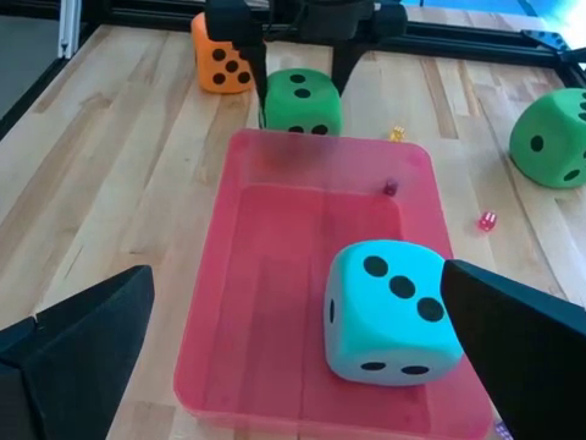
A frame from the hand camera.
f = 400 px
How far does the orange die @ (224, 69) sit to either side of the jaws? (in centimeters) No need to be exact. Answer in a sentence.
Seen from the wrist camera, the orange die @ (224, 69) is offset from the fingertips by 7 cm to the left.
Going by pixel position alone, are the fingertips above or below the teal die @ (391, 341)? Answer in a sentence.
In the photo, the fingertips are above the teal die @ (391, 341).
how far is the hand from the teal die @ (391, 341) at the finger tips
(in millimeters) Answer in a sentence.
The straight-line distance between the gripper tips and the teal die @ (391, 341) is 152 mm.
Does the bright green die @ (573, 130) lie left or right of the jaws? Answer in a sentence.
Compared with the jaws, the bright green die @ (573, 130) is off to the right.
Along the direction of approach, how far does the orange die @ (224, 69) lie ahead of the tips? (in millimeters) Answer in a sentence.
Counting only the direction the gripper points, the orange die @ (224, 69) is ahead of the jaw tips by 438 mm.
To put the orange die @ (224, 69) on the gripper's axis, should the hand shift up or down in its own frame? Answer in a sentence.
For pointing at the orange die @ (224, 69), the required vertical shift in the end effector's frame is up.
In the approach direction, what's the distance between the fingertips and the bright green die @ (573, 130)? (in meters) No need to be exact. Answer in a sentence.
The approach depth from the fingertips to the bright green die @ (573, 130) is about 0.30 m.
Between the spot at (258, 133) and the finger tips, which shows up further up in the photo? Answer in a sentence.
The spot at (258, 133) is further up in the photo.
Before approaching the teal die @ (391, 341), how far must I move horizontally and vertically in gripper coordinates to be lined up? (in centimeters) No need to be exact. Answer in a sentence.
In gripper coordinates, pointing the fingers straight at the teal die @ (391, 341) calls for a shift of 6 cm to the right and 10 cm down.
